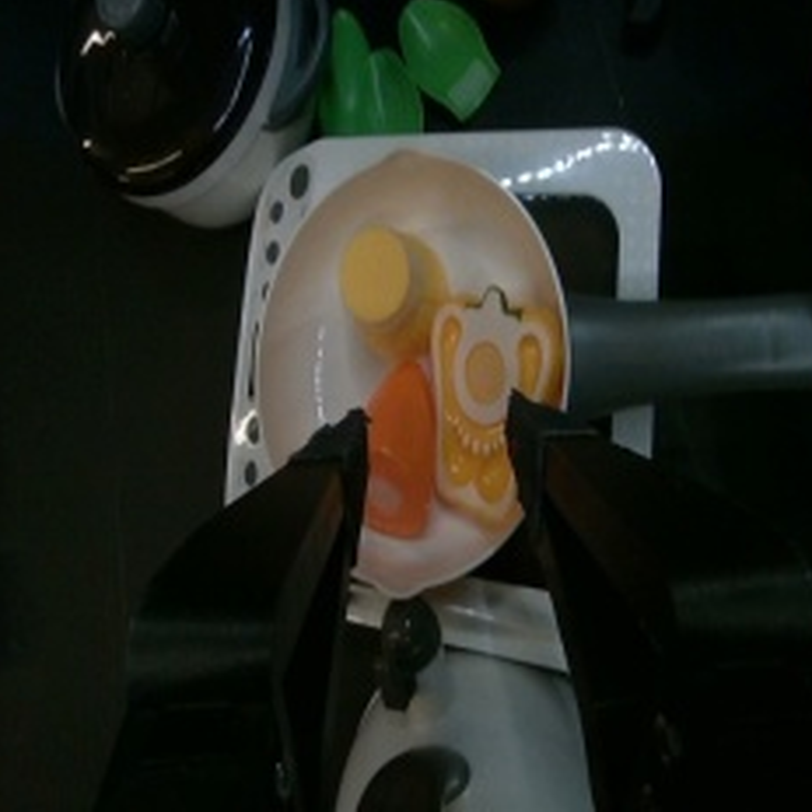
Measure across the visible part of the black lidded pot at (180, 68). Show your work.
True size ~ 11.5 cm
Opposite edges: (67, 34), (311, 95)
Size in pixels = sqrt((311 - 67)**2 + (95 - 34)**2) = 252 px
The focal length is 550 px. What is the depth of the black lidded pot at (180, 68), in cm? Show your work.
Depth = focal length * true size / size in pixels = 550 * 11.5 / 252 = 25.1 cm
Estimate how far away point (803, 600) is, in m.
0.070
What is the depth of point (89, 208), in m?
0.328
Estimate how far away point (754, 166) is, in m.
0.222
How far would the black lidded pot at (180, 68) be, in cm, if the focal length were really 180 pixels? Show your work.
Depth = focal length * true size / size in pixels = 180 * 11.5 / 252 = 8.2 cm
